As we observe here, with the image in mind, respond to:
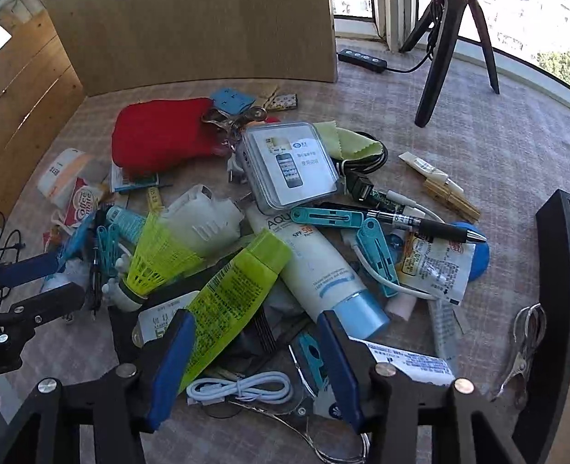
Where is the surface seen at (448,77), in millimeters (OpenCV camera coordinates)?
(225, -206, 290)

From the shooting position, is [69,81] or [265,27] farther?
[69,81]

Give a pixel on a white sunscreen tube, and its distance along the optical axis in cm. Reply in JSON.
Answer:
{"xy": [313, 257], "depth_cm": 19.7}

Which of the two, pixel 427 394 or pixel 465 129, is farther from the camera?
pixel 465 129

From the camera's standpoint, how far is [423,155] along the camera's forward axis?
25.0 centimetres

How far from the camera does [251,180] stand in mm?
211

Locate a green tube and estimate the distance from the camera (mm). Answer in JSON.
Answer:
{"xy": [236, 289], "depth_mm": 189}

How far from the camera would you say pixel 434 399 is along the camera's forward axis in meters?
0.06

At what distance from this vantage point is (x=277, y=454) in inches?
6.46

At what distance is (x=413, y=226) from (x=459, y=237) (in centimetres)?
3.7

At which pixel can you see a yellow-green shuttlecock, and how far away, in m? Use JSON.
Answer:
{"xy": [158, 257], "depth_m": 0.209}

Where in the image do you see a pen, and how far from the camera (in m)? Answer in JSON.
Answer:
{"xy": [428, 224], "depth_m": 0.191}

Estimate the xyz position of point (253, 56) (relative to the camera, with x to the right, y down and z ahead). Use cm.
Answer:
(-3.5, -23.5, 32.3)

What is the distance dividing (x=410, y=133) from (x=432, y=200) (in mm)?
83

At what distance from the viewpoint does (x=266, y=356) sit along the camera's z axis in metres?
0.19

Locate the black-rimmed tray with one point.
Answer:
(557, 285)

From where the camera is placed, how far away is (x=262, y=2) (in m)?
0.25

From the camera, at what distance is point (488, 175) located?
0.23 meters

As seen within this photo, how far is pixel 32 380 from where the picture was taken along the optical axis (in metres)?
0.23

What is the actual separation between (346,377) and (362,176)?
178mm

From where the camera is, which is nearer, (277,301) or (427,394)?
(427,394)

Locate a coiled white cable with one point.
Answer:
(240, 388)

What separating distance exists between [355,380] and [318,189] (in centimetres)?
16.4
